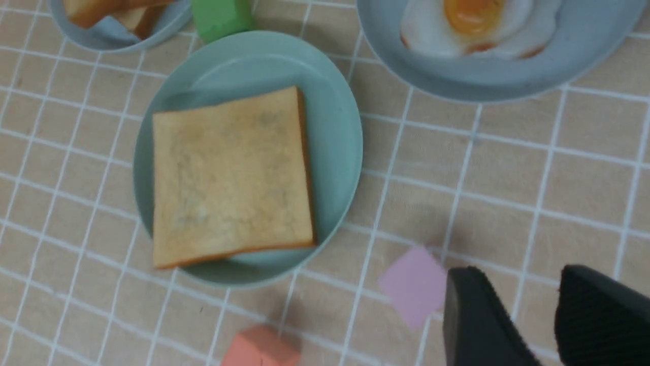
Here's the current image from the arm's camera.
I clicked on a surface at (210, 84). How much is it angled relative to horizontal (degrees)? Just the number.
7
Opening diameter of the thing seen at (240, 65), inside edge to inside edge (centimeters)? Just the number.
18
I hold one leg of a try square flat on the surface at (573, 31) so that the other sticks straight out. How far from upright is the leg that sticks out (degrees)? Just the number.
11
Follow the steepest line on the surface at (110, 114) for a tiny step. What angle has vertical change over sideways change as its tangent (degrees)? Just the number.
0
